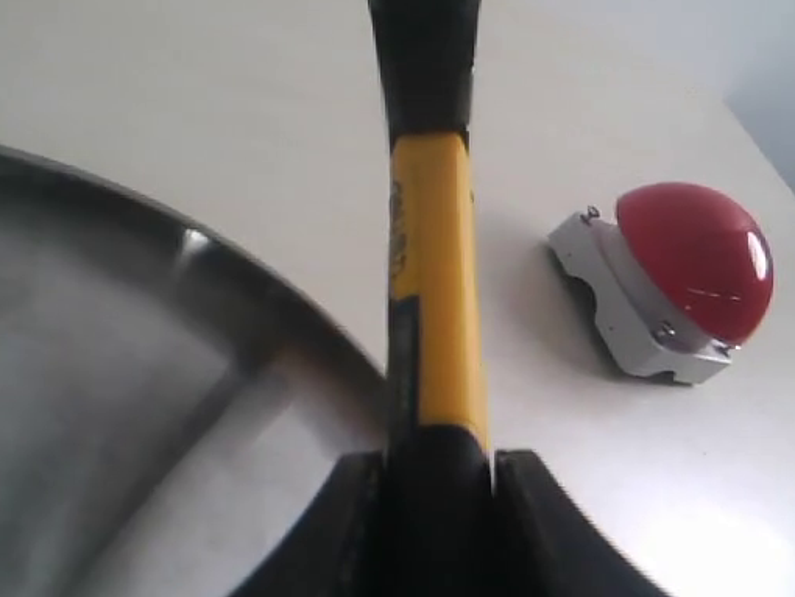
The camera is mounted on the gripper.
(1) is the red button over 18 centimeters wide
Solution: No.
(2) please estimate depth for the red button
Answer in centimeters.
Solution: The red button sits about 34.1 centimeters away.
